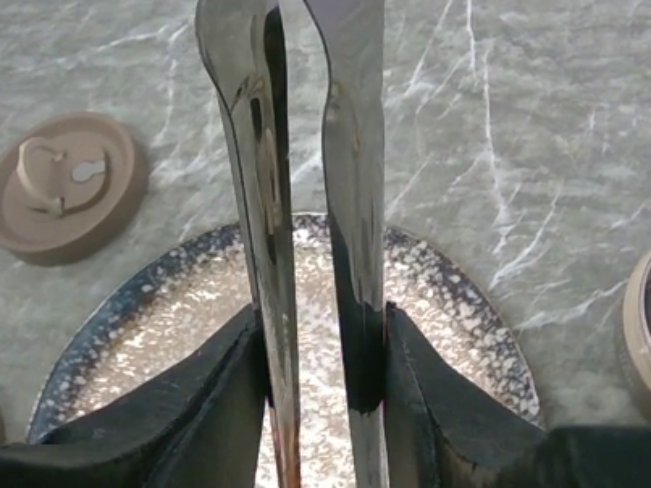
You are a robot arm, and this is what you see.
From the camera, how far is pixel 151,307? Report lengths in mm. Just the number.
383
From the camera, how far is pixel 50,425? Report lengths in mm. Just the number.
355
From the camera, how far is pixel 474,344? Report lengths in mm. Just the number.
329
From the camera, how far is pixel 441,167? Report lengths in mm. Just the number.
401
